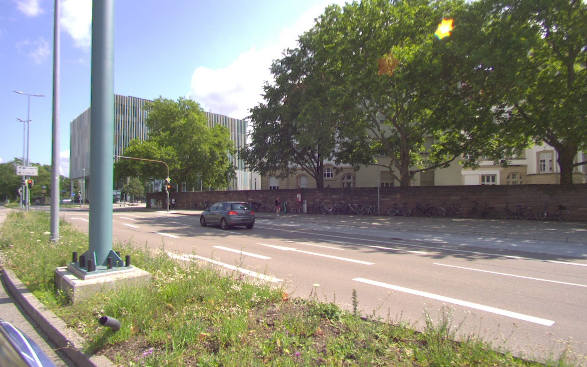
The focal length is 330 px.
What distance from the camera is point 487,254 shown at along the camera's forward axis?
999 cm

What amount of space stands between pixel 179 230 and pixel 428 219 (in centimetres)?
1600

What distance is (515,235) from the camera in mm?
13608

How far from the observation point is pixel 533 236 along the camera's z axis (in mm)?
13139

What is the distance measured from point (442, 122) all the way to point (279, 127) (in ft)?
38.6

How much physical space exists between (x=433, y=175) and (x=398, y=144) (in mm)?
6397

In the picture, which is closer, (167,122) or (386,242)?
(386,242)

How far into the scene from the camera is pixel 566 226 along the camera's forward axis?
1616 centimetres

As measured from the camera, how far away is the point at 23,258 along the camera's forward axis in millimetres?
6767

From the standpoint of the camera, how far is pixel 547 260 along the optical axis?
8949mm

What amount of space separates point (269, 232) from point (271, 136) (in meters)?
10.2

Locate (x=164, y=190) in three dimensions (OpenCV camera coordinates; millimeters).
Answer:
(-15377, 768, 38618)

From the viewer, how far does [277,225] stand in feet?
73.0

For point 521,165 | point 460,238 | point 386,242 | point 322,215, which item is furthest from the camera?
point 521,165

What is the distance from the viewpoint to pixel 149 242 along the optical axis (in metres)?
11.5

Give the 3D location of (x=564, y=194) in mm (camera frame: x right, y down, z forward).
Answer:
(16207, 611, 19727)

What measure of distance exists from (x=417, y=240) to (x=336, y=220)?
29.3ft

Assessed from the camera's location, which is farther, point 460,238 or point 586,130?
point 586,130

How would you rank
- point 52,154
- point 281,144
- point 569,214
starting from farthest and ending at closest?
point 281,144 → point 569,214 → point 52,154

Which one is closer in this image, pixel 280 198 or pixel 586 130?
pixel 586 130

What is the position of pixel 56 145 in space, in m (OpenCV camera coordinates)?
(-6.56, -1.04, 8.94)

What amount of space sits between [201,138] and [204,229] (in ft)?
97.0

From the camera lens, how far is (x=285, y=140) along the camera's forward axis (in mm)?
25803
